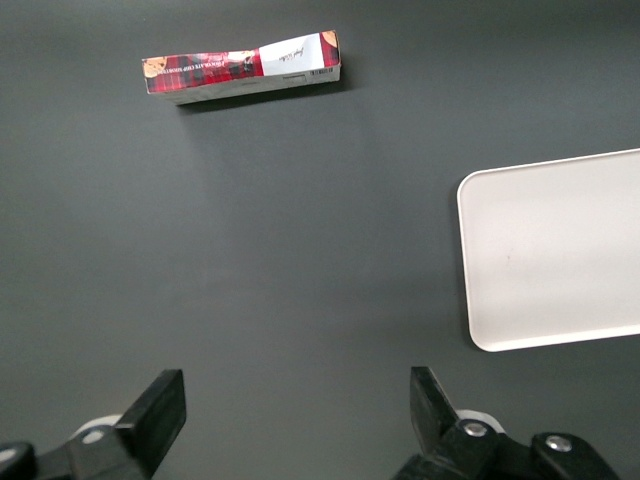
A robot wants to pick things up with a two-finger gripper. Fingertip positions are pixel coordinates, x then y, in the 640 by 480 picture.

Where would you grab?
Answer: [[244, 41], [258, 99]]

